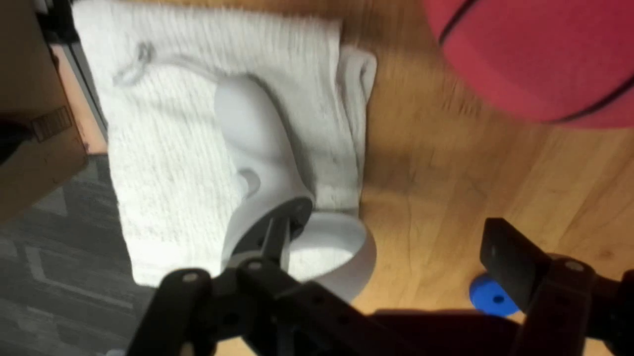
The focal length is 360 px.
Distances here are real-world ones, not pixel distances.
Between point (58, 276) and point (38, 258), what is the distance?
0.412 ft

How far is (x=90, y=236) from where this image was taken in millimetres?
1599

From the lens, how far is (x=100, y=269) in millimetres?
1700

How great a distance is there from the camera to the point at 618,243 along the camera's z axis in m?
0.235

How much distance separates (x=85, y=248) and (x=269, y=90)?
1802 mm

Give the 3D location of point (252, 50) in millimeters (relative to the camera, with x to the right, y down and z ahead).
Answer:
(-36, -71, 199)

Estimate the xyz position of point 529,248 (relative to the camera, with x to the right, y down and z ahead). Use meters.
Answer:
(0.074, 0.024, 0.128)

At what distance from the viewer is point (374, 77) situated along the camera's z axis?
0.205 meters

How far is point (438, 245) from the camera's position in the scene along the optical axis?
0.852 feet

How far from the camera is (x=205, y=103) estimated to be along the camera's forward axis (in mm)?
225

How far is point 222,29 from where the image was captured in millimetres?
198

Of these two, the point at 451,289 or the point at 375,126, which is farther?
the point at 451,289

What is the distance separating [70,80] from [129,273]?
1267mm

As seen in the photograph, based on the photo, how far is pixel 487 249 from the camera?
156 mm

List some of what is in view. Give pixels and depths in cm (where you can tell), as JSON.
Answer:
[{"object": "basketball", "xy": [540, 59]}, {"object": "white cloth", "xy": [168, 198], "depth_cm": 27.0}, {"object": "controller", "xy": [258, 133], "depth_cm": 20.5}]

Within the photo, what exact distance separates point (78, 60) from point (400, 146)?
0.643 meters

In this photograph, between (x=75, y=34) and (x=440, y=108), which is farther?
(x=75, y=34)

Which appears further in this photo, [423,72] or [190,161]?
[190,161]
